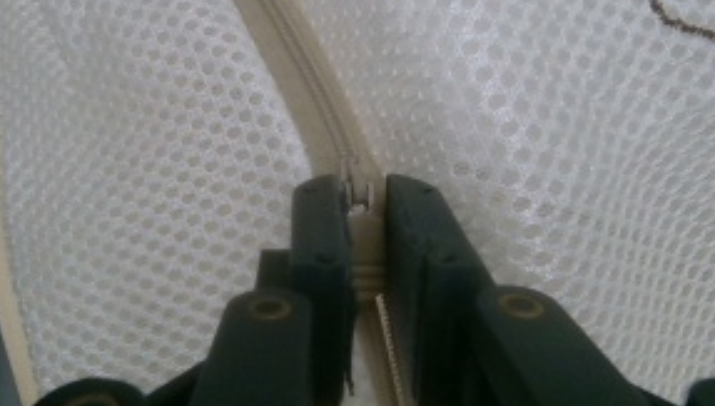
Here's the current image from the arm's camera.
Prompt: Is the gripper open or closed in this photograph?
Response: Nearly closed, with a narrow gap

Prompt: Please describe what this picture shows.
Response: Two dark gripper fingers are positioned on either side of a beige zipper that runs through white mesh fabric.

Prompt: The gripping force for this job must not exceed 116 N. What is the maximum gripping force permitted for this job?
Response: The maximum permitted gripping force is 116 N.

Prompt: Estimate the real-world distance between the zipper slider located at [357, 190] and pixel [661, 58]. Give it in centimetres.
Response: about 7.1 cm

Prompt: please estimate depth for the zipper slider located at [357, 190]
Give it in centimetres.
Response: about 9.7 cm

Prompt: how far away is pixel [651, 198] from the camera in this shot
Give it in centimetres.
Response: about 10.2 cm

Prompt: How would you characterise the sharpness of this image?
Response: Somewhat soft and slightly blurry

